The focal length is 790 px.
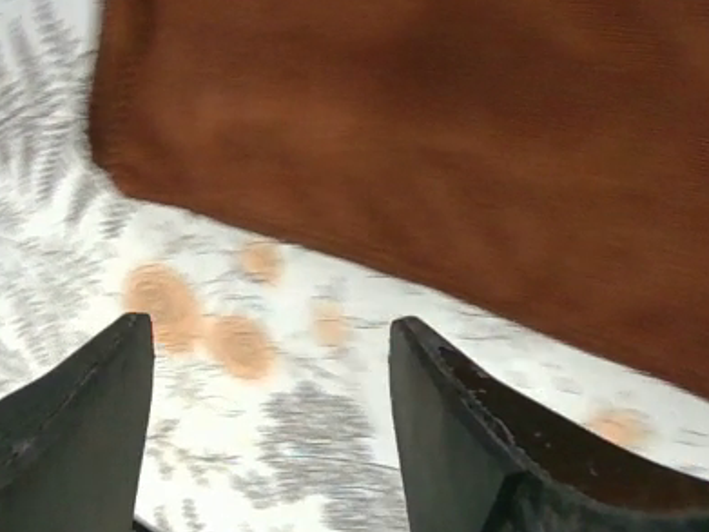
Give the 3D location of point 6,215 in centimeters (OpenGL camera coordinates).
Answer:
(-16.4, 2.4, -35.5)

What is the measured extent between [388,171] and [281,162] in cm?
4.1

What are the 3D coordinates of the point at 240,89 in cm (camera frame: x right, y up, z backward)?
(-4.1, 6.2, -27.4)

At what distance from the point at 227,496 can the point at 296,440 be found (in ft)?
0.168

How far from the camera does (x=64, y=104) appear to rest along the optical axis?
0.323 metres

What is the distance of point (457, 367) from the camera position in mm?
116

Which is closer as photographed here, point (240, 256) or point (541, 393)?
point (541, 393)

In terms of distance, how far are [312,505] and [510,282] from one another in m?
0.138

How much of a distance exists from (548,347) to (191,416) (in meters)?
0.159

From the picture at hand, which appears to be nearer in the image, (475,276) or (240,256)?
(475,276)

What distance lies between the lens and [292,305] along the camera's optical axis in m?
0.305

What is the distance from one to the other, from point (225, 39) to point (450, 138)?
0.289 ft

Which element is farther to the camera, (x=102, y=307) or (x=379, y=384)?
(x=102, y=307)

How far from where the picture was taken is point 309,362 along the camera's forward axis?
0.309 metres

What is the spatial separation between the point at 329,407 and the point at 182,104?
0.130 metres

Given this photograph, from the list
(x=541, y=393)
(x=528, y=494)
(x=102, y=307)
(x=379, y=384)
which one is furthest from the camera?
(x=102, y=307)

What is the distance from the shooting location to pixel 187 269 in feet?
1.052

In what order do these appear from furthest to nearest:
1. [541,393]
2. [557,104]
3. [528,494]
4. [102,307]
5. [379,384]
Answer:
[102,307] → [379,384] → [541,393] → [557,104] → [528,494]

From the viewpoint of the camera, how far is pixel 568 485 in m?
0.072

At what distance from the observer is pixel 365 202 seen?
26.6 centimetres

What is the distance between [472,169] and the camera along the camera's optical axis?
0.249 m

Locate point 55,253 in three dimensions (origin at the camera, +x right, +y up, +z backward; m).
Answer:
(-0.138, 0.006, -0.349)

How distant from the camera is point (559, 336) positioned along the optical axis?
0.251 metres
